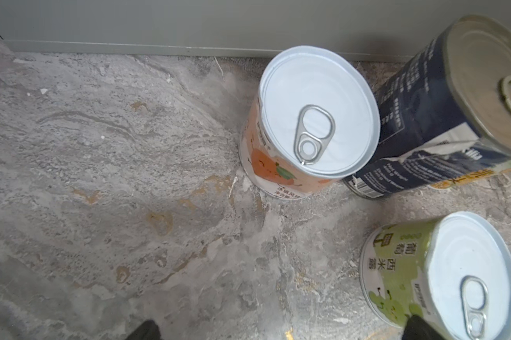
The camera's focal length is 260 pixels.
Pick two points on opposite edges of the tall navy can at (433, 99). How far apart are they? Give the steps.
Actual span ~ 6.7 cm
Edge pixels: (417, 54), (461, 175)
Span in the image = sqrt((461 - 417)**2 + (175 - 54)**2) = 129 px
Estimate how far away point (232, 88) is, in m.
0.20
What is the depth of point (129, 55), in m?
0.18
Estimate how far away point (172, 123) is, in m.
0.18
